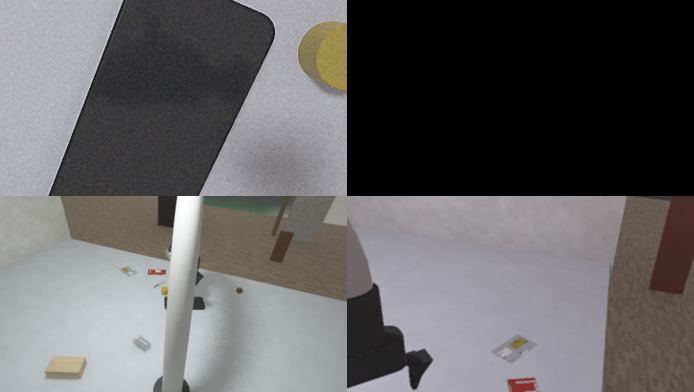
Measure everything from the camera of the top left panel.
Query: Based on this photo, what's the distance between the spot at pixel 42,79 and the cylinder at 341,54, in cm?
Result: 14.4
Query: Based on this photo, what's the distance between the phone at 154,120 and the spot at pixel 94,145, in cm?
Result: 3.4
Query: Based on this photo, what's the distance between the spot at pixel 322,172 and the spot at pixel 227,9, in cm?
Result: 10.4
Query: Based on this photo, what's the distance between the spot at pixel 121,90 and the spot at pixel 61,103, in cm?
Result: 3.4
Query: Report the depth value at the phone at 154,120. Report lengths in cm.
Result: 21.0
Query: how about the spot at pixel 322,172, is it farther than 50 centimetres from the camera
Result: No
